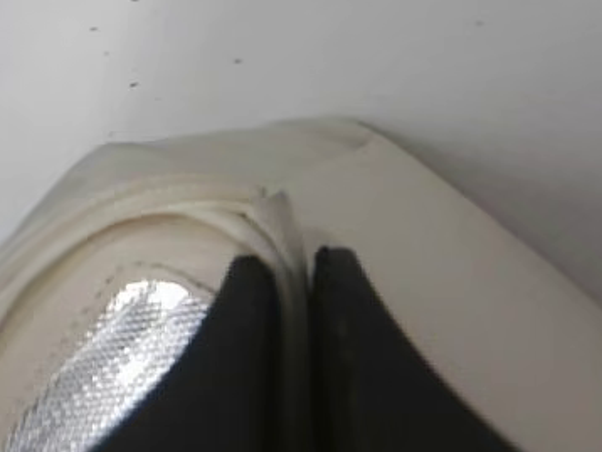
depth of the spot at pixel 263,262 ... 113mm
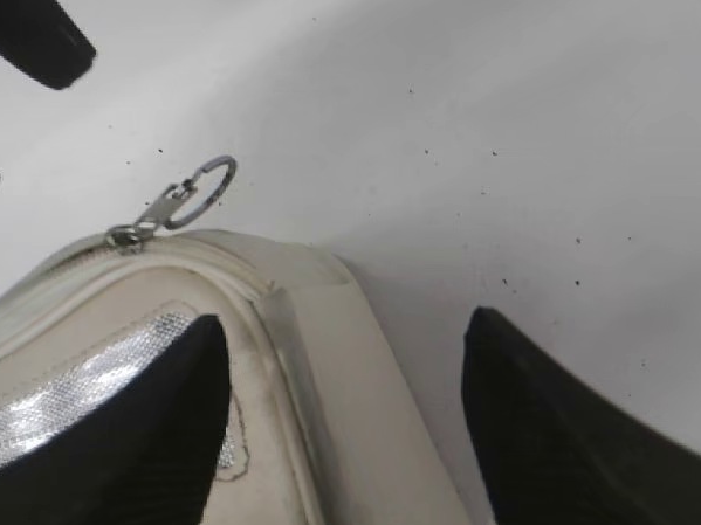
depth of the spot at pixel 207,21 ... 280mm
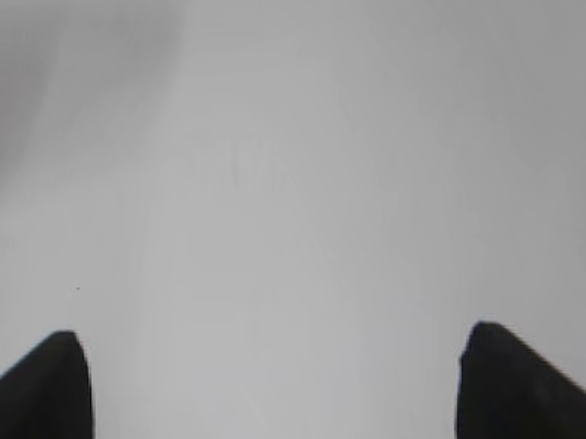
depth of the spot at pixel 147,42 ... 501mm
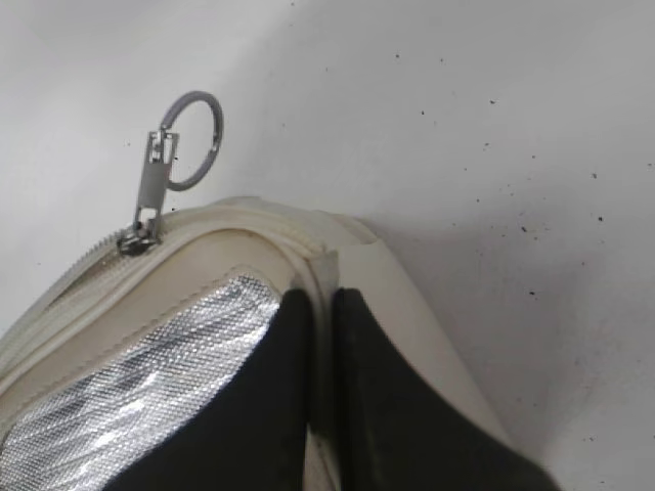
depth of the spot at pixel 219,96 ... 258mm
